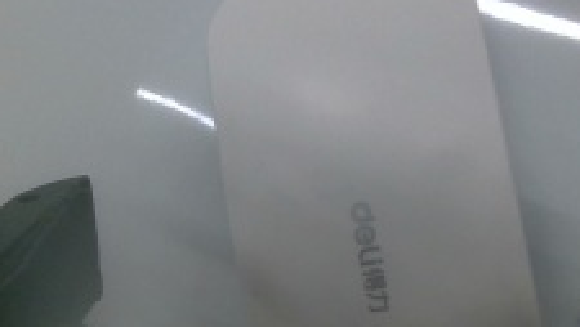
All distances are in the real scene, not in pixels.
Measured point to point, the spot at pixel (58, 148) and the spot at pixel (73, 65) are 25 mm apart.
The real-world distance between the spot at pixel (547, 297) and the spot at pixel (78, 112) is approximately 137 mm.
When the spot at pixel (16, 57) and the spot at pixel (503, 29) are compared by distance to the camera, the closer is the spot at pixel (503, 29).
